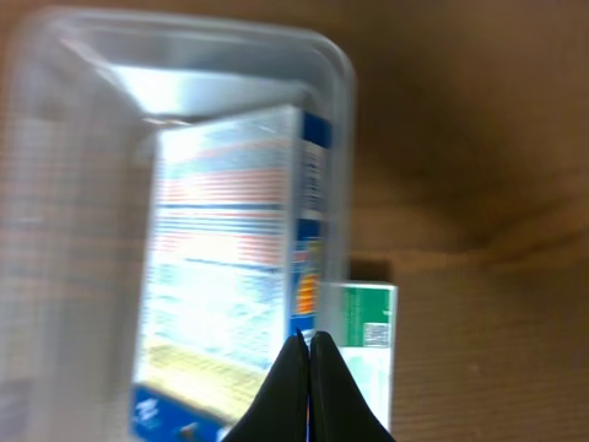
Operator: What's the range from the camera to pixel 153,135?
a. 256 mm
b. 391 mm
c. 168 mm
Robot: a. 256 mm
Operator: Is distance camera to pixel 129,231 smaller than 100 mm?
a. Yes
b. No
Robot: b. No
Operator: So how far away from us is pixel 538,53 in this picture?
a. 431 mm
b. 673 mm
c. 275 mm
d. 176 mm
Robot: c. 275 mm
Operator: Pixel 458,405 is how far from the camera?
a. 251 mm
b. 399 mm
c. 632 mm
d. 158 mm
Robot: a. 251 mm
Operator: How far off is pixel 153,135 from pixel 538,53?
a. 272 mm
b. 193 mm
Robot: a. 272 mm
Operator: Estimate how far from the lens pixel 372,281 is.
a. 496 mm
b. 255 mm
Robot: b. 255 mm
